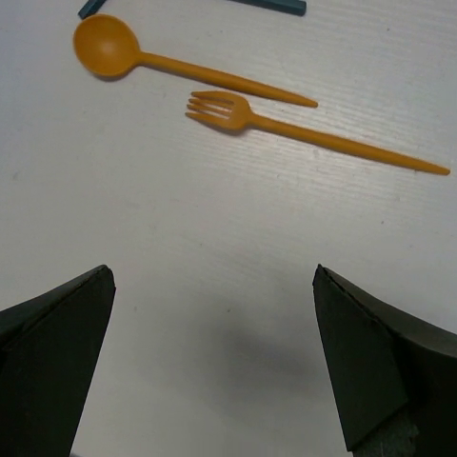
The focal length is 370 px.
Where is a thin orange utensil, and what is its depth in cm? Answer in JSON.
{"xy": [225, 109], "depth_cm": 25.4}
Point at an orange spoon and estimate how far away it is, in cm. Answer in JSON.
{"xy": [107, 47], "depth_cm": 26.5}
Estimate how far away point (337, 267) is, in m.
0.250
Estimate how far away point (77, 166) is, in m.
0.285
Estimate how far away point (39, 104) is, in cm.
28.9
